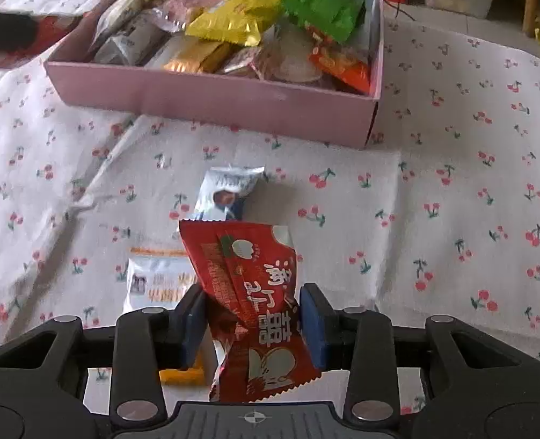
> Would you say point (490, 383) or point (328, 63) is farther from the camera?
point (328, 63)
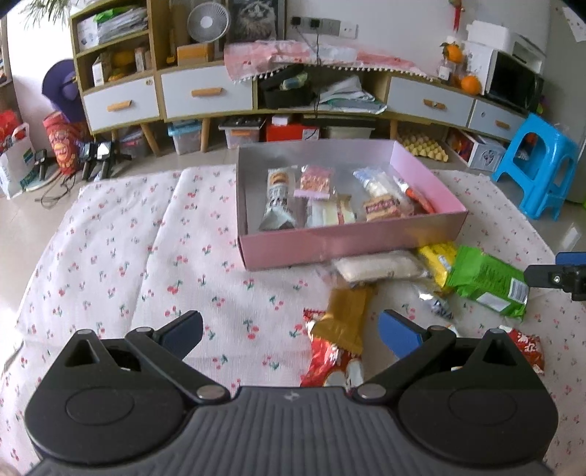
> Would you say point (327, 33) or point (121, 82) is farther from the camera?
point (327, 33)
